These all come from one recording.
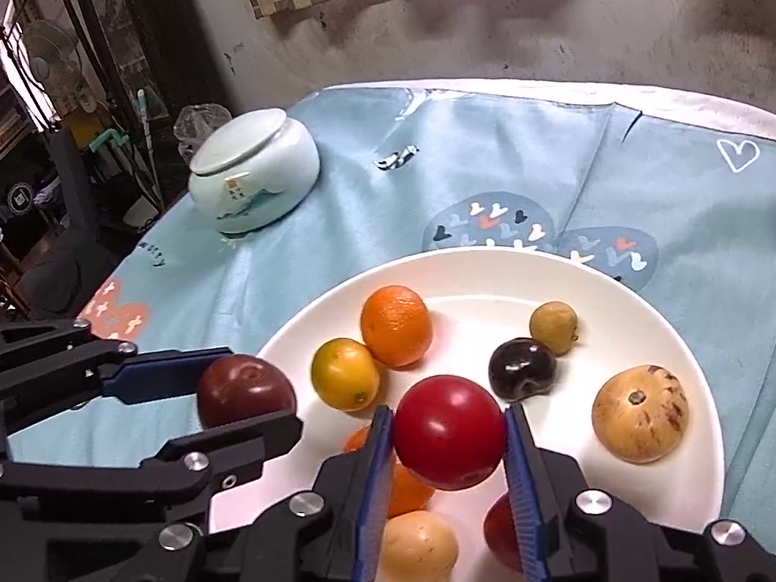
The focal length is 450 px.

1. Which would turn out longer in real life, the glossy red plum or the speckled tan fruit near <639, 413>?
The speckled tan fruit
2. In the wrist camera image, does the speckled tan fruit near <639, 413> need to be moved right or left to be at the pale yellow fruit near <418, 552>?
Left
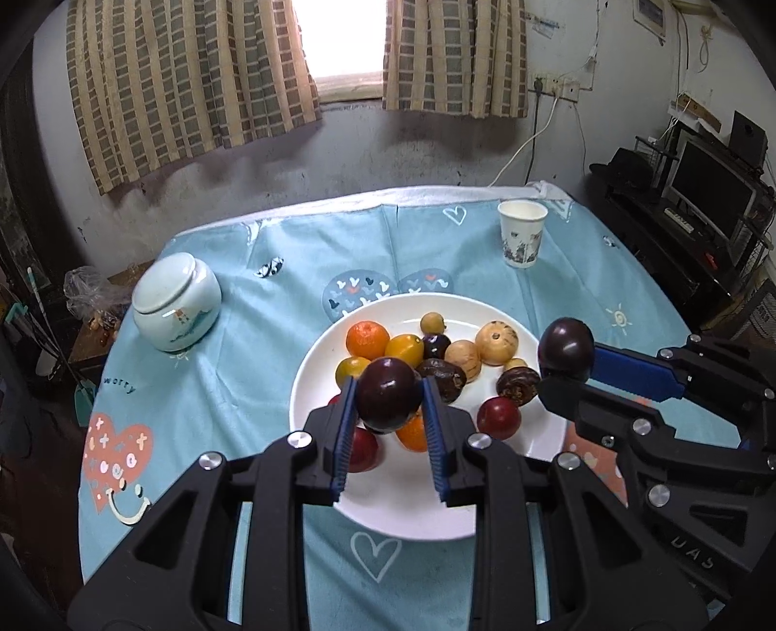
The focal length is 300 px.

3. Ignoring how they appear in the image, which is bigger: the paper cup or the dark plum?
The paper cup
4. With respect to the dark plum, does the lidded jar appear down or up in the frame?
Up
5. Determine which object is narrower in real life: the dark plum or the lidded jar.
The dark plum
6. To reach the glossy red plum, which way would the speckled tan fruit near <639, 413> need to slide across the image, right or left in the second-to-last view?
Left
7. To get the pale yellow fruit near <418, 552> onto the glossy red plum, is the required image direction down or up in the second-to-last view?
Up
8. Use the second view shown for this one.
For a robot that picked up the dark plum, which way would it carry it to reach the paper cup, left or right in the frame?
Right
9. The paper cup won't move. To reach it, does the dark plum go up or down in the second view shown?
Up
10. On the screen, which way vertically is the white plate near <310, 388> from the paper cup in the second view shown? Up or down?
Down
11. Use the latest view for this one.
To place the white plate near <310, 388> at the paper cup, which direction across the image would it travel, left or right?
Right
